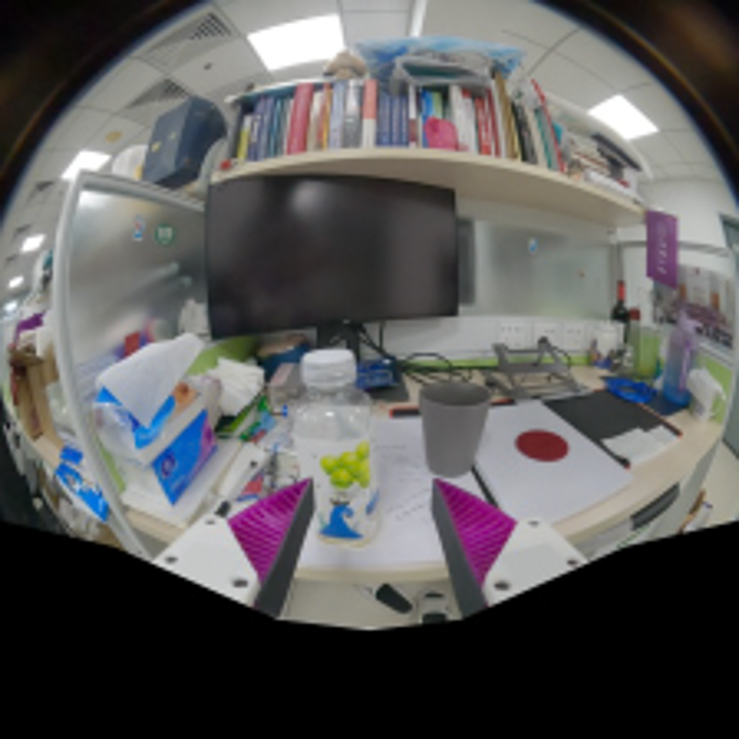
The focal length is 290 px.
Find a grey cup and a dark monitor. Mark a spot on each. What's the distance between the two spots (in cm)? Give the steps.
Grey cup: pixel (453, 423), depth ≈ 28.9 cm
Dark monitor: pixel (328, 255), depth ≈ 51.9 cm
Gap across the image ≈ 32.1 cm
Depth gap = 51.9 - 28.9 = 23.0 cm
Distance = √(gap across the image² + depth gap²) = √(32.1² + 23.0²) = 39.5 cm
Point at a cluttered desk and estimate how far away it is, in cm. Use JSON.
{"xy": [562, 463], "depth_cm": 30.1}
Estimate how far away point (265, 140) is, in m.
0.410
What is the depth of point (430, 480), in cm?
31.9
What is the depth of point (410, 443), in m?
0.400
